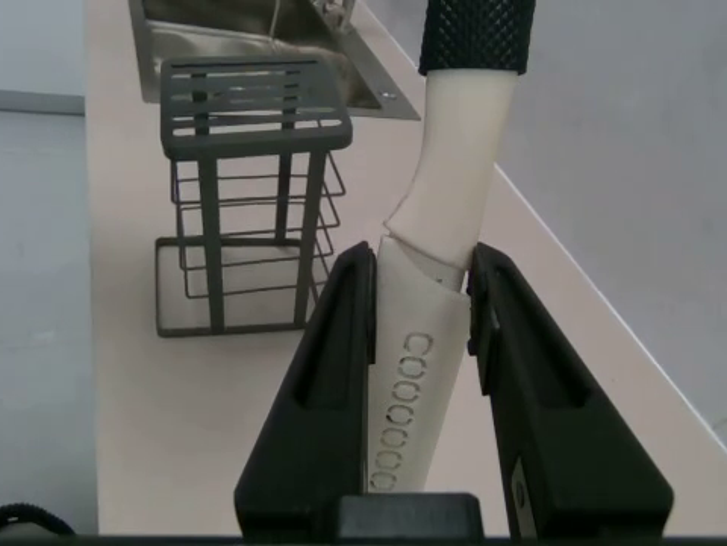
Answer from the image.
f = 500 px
1. I need to know which is nearer the camera, pixel x=141, y=348 or pixel x=618, y=360. Answer in a sentence.
The nearer to the camera, of pixel x=141, y=348 and pixel x=618, y=360, is pixel x=141, y=348.
2. which is deeper pixel x=592, y=120 or pixel x=58, y=94
Answer in a sentence.
Of the pair pixel x=592, y=120 and pixel x=58, y=94, the one farther out is pixel x=58, y=94.
3. What's the camera's distance to pixel x=261, y=325? Answer in a sentence.
Relative to the camera, pixel x=261, y=325 sits at a depth of 448 millimetres.
4. Straight-line distance, pixel x=618, y=360 to pixel x=592, y=120? Answer in a sentence.
Pixel x=592, y=120 lies at a distance from pixel x=618, y=360 of about 295 millimetres.
